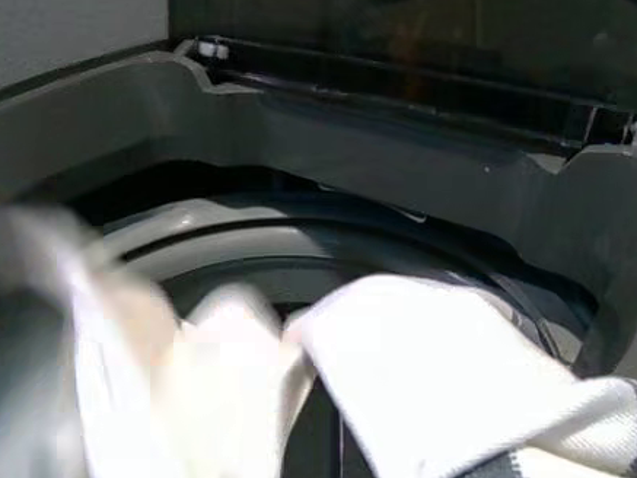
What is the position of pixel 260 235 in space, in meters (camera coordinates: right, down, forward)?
(-0.046, -0.003, 0.471)

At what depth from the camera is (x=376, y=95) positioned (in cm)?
45.0

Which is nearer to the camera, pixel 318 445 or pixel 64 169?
pixel 318 445

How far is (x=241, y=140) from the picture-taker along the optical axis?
19.77 inches

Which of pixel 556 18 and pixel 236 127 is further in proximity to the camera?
pixel 236 127

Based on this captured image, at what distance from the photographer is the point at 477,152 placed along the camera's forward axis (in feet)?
1.283

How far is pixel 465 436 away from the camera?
0.204 feet

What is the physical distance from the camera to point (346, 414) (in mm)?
72

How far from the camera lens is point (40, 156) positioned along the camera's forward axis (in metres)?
0.437

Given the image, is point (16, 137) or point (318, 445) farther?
point (16, 137)

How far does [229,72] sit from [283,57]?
0.167ft

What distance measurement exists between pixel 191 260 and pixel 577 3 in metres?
0.320

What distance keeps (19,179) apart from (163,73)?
141mm

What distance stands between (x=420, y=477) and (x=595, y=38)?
14.23 inches

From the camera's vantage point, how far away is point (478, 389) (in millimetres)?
67

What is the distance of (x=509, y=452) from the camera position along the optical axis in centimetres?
6.2

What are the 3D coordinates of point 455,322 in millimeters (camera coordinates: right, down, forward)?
(19, 12, 81)

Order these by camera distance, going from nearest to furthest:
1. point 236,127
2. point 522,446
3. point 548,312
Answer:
1. point 522,446
2. point 548,312
3. point 236,127

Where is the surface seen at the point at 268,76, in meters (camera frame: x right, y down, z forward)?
(-0.041, -0.134, 0.489)

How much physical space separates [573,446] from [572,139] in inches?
13.75

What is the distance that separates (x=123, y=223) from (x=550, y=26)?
1.132 feet

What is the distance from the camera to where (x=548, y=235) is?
0.369 m

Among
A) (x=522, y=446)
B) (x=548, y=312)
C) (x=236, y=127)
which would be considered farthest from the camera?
(x=236, y=127)
